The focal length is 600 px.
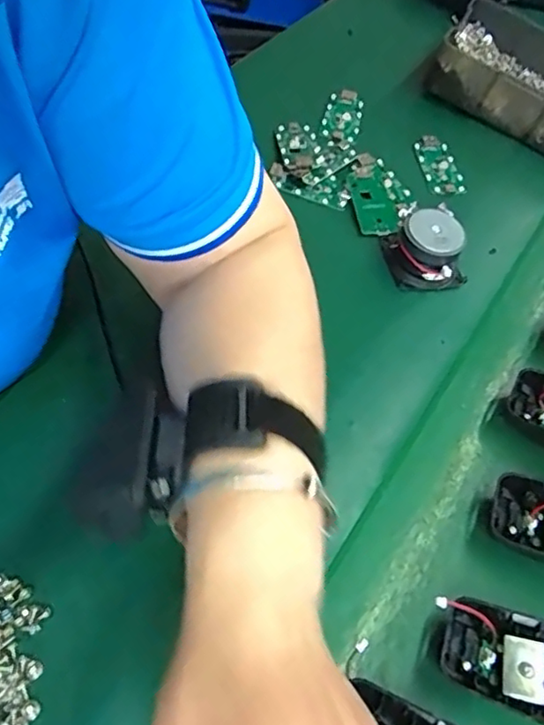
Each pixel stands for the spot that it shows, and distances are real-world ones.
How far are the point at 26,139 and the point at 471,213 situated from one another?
1.174 ft

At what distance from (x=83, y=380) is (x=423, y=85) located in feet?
1.435

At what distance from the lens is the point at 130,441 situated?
335 millimetres

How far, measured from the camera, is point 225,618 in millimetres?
186

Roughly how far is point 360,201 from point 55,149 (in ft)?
0.918

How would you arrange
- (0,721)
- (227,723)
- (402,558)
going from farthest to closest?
1. (402,558)
2. (0,721)
3. (227,723)

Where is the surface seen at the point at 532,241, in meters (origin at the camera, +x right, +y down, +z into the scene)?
(0.213, -0.099, 0.492)

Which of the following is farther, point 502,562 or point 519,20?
point 519,20

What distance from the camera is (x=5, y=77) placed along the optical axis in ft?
0.643

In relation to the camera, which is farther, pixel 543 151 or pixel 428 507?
pixel 543 151

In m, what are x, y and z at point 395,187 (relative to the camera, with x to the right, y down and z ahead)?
(0.098, -0.139, 0.476)

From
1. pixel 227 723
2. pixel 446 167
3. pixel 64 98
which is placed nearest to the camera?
pixel 227 723

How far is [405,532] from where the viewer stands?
0.341 meters

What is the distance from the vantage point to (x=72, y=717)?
10.63 inches

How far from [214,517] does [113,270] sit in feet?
0.642

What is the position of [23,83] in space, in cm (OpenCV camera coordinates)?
(-8.3, -9.3, 20.0)

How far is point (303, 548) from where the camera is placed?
217 millimetres

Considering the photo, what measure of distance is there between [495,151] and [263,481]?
433 millimetres

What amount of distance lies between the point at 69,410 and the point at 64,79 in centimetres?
18.6

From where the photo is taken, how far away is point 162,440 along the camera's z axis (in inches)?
10.13

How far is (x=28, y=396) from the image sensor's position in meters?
0.345

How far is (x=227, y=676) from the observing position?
0.174 meters

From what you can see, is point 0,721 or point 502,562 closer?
point 0,721
